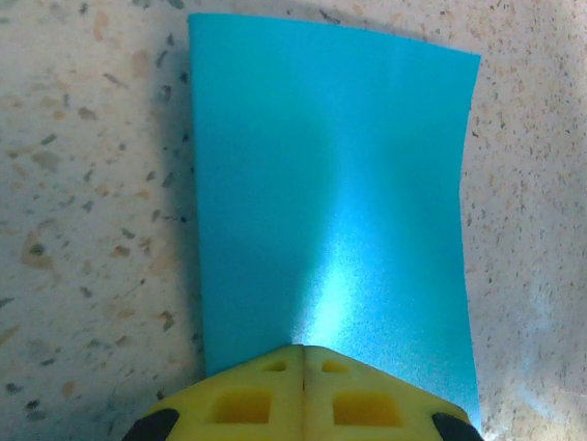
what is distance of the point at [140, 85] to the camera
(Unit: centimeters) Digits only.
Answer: 7.3
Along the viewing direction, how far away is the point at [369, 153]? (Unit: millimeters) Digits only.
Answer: 107
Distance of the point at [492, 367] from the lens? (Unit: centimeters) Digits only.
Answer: 15.4
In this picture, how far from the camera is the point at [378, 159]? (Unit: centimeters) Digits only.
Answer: 10.9
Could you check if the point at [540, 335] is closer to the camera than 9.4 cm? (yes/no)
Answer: no
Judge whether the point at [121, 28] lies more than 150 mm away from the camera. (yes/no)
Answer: no
